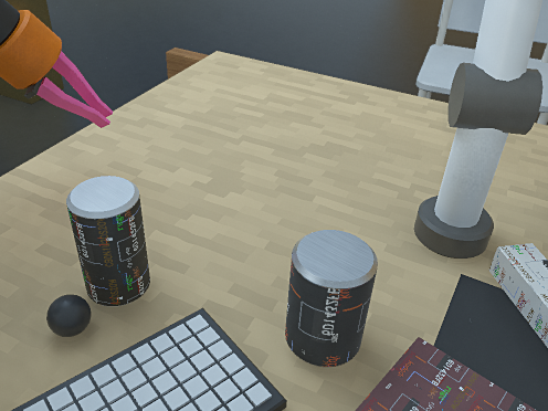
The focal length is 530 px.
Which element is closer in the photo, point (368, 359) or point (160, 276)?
point (368, 359)

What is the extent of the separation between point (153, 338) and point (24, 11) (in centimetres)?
38.3

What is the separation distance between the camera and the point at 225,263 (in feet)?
1.962

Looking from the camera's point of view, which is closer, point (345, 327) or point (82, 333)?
point (345, 327)

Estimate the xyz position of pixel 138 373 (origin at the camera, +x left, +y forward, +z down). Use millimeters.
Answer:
(117, 457, 146)

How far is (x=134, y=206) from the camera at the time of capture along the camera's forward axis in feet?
1.590

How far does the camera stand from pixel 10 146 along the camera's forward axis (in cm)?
216.4

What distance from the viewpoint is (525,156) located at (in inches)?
32.39

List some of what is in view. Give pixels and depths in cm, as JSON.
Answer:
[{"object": "can", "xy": [109, 240], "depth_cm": 48.3}, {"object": "ball", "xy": [69, 315], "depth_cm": 48.3}]

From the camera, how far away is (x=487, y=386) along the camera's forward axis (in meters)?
0.467

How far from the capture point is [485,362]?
0.504m

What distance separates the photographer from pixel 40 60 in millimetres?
572

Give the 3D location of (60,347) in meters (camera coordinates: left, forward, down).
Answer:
(0.201, 0.496, 0.134)

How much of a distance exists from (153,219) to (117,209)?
18.5 centimetres

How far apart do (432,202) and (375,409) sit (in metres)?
0.292

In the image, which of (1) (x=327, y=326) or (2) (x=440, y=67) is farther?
(2) (x=440, y=67)

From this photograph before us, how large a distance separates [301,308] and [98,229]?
194mm

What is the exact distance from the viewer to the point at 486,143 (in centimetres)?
54.6
